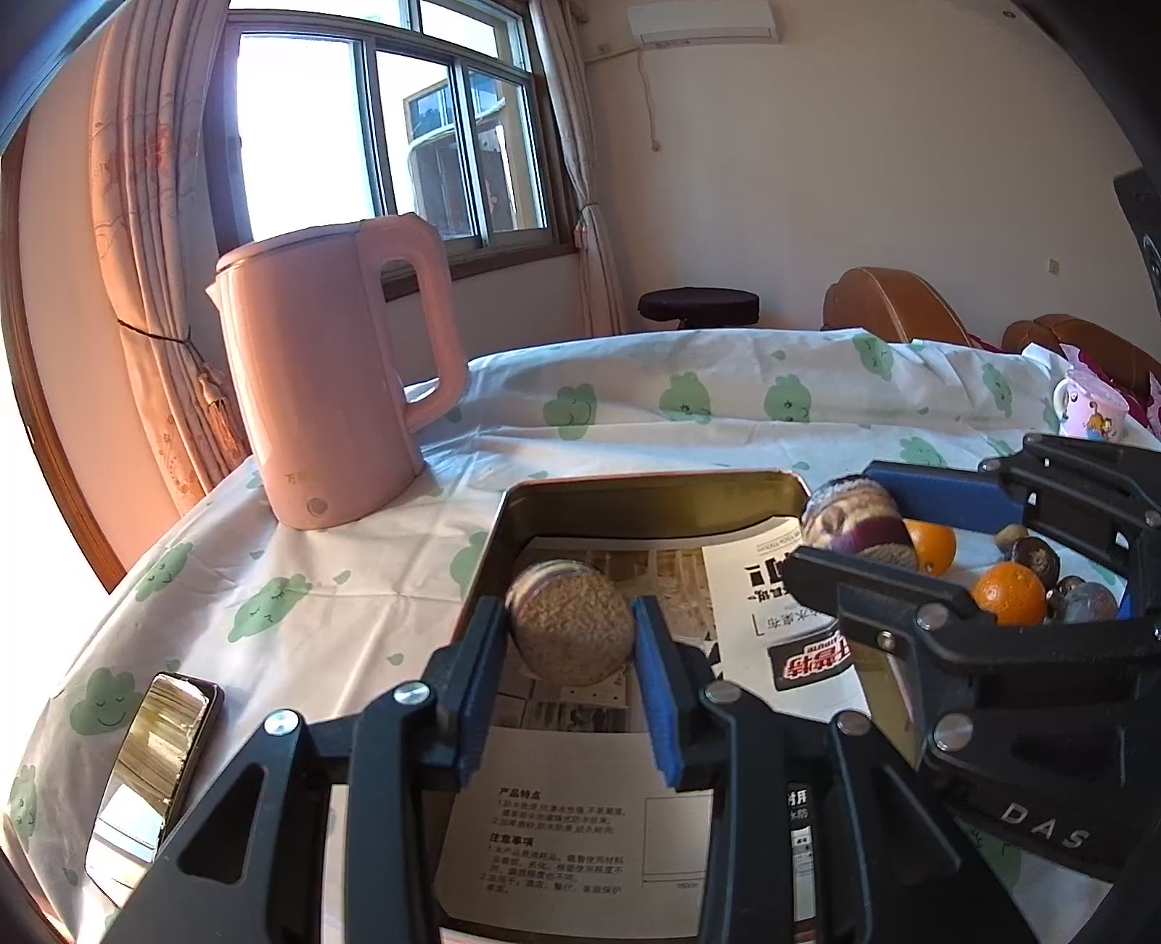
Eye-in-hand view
**Question:** Would the pink kettle need a longer hook than the cork-stoppered jar to pull it in to the camera?
Options: no | yes
**Answer:** yes

**Question:** Which side should I shove the pink kettle from, left or right, so it slides out of the frame across the more distant side edge?
Options: left | right
**Answer:** left

**Question:** In a mirrored, selfie-style preview of this shot, which way from the cork-stoppered jar is the pink kettle: right or left?
Options: right | left
**Answer:** right

**Question:** If a photographer sorted just the pink kettle and the cork-stoppered jar into near and far layers, would the cork-stoppered jar go in the background or the foreground?
Options: the foreground | the background
**Answer:** the foreground

